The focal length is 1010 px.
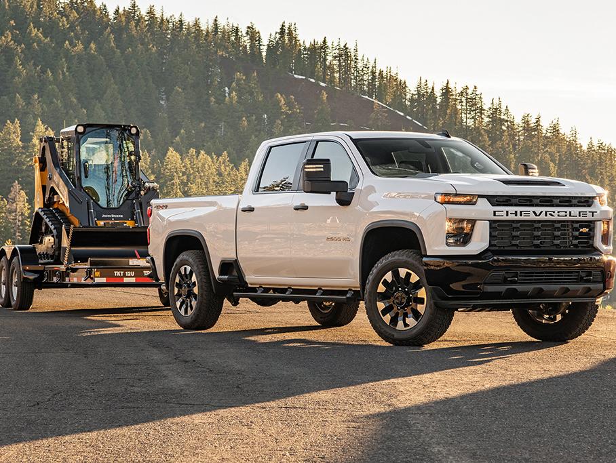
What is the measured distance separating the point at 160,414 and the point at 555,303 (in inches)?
215

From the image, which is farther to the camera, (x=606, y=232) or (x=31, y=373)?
(x=606, y=232)

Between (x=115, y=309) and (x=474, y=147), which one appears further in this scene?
(x=115, y=309)

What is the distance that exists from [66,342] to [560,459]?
7.29 m

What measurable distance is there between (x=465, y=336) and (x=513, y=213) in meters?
2.44

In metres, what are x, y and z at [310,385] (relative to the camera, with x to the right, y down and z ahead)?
(0.02, 1.17, 7.72)

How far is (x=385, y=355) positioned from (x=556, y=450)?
421cm

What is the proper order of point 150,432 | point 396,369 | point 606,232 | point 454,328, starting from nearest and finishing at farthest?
point 150,432 < point 396,369 < point 606,232 < point 454,328

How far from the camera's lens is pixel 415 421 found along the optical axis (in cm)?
613

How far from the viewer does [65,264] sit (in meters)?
17.7

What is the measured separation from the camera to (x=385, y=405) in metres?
6.73

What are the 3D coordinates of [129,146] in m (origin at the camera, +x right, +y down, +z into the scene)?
(-3.64, -1.72, 20.64)

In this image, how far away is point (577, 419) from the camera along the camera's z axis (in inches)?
245

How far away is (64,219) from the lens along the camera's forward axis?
737 inches

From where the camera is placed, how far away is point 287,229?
11383mm

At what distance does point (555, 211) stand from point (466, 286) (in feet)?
3.90

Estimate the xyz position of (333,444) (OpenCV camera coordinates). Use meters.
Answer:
(0.14, 1.16, 5.51)

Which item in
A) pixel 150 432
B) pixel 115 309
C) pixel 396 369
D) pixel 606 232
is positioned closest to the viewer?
pixel 150 432

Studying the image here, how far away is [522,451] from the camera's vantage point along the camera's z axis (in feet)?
17.5

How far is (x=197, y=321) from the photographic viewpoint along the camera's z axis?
1267cm

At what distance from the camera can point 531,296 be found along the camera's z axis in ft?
32.3

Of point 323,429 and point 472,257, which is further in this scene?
point 472,257

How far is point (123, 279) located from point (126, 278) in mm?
62
